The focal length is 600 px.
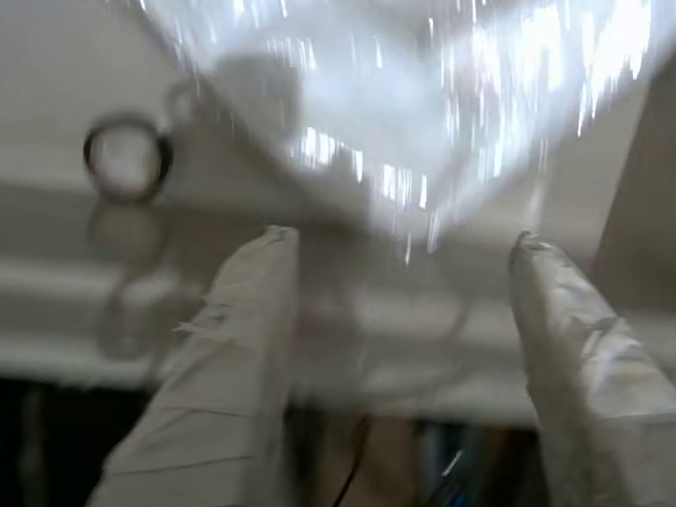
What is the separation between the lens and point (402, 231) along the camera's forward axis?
1.481 feet

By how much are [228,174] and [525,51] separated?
0.767 feet

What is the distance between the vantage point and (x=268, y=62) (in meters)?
0.439

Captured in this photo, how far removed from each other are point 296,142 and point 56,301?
19.7 centimetres

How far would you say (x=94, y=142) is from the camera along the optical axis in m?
0.459

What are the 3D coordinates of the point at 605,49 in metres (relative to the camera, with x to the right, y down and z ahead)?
(0.181, -0.138, 0.410)

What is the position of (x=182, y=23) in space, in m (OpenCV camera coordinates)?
(-0.108, -0.160, 0.435)

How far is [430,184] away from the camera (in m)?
0.438

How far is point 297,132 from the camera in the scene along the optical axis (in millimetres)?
444

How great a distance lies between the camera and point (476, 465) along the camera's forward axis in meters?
1.053

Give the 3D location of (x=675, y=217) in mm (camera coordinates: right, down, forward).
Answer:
(235, -25, 414)

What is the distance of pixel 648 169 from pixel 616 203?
0.045 m

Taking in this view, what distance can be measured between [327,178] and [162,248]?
0.416ft

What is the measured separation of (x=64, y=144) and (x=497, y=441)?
863mm

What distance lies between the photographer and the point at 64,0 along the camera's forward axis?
430 mm

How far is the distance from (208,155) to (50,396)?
1.462 ft

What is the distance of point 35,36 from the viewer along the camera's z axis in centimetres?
43.8

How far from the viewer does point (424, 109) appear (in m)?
0.430
